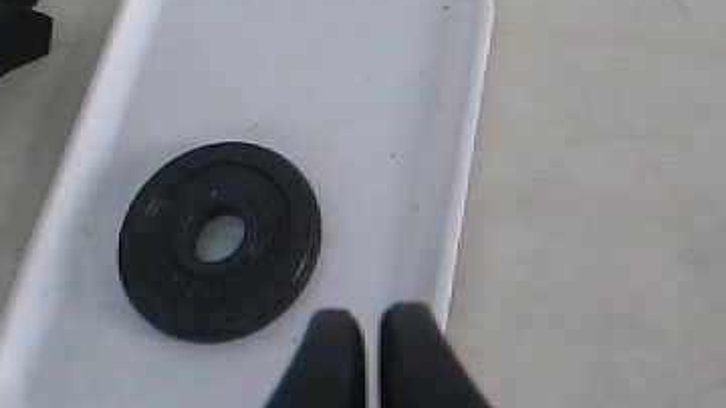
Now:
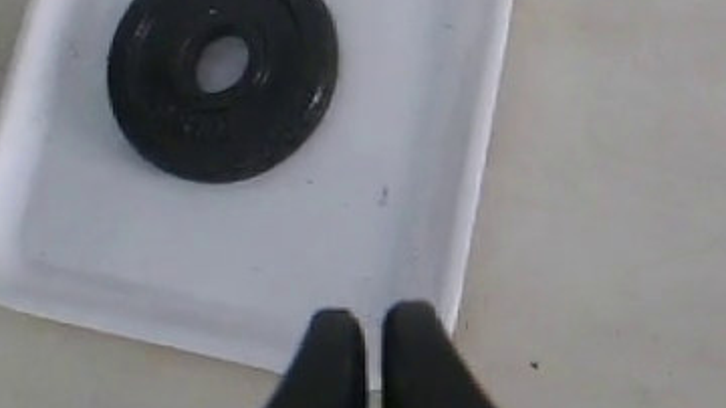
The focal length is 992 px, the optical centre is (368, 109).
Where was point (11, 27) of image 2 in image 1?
[31, 210]
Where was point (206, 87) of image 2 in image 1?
[205, 258]
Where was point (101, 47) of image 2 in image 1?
[114, 225]
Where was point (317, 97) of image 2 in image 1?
[302, 266]
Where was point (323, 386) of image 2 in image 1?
on the gripper
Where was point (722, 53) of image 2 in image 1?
[642, 226]
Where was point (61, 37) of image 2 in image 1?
[76, 218]
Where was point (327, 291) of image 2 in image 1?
out of view
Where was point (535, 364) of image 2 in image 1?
out of view
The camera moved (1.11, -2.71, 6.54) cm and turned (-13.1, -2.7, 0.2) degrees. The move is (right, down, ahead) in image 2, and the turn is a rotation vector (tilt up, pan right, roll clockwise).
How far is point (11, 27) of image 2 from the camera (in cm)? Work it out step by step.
Same point in image 1: (31, 210)
Lens distortion: small
With the camera's turn undone = (31, 210) rotated by (13.1, 2.7, -0.2) degrees = (82, -17)
Disparity in x = 82 − 11 = 71 px
Pixels from centre = 82 − 368 = -286 px
Depth = (focal length × move right − pixels from centre × move ahead) / disparity = (992 × 1.11 − (-286) × 6.54) / 71 = (1101.12 − (-1870.44)) / 71 = 2971.56 / 71 = 41.9 cm
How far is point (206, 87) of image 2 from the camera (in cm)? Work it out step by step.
Same point in image 1: (205, 258)
Lens distortion: small
With the camera's turn undone = (205, 258) rotated by (13.1, 2.7, -0.2) degrees = (254, 30)
Disparity in y = 30 − 87 = -57 px
Pixels from centre = 30 − 109 = -79 px
Depth = (focal length × move down − pixels from centre × move ahead) / disparity = (992 × (-2.71) − (-79) × 6.54) / (-57) = (-2688.32 − (-516.66)) / (-57) = -2171.66 / (-57) = 38.1 cm
